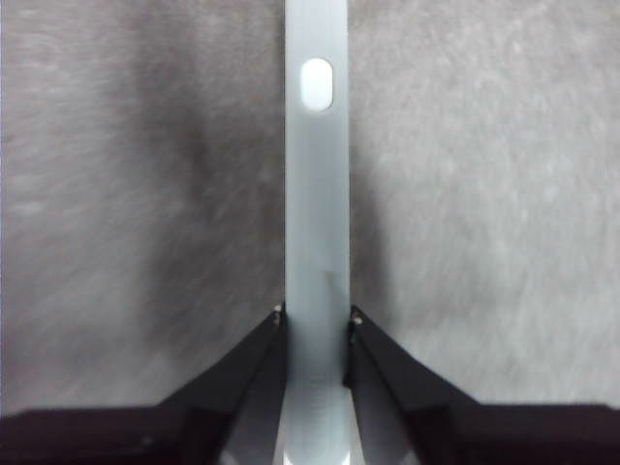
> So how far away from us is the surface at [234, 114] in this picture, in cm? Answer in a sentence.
The distance between the lens and the surface at [234, 114] is 18.6 cm.
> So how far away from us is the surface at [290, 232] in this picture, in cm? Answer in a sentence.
The distance between the lens and the surface at [290, 232] is 12.0 cm.
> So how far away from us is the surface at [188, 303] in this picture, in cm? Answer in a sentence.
The distance between the lens and the surface at [188, 303] is 16.5 cm.
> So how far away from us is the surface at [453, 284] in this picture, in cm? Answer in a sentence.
The distance between the lens and the surface at [453, 284] is 18.6 cm.
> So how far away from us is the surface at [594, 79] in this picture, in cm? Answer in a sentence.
The distance between the lens and the surface at [594, 79] is 22.8 cm.
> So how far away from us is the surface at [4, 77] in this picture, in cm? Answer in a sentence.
The distance between the lens and the surface at [4, 77] is 17.2 cm.
